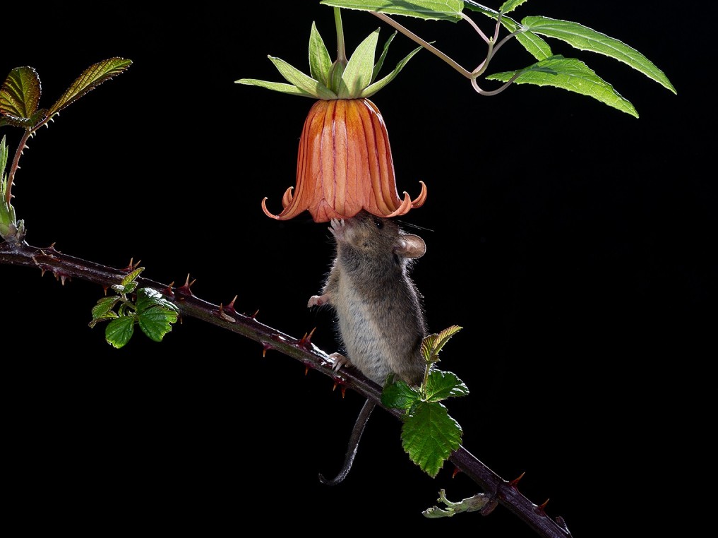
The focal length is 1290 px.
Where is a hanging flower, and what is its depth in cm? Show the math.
Pixel: (341, 138)
Endpoints: (314, 24), (349, 217)
Size in the image = sqrt((349 - 314)^2 + (217 - 24)^2) = 196 px
Real size ≈ 6.7 cm
Distance = focal length * real size / size in the image = 1290 * 6.7 / 196 = 44.1 cm
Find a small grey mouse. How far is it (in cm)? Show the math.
Pixel: (375, 306)
Endpoints: (339, 482), (375, 217)
Size in the image = sqrt((375 - 339)^2 + (482 - 217)^2) = 267 px
Real size ≈ 11.0 cm
Distance = focal length * real size / size in the image = 1290 * 11.0 / 267 = 53.1 cm
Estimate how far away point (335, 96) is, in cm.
44.4
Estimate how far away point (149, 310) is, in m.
0.453
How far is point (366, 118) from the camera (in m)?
0.442
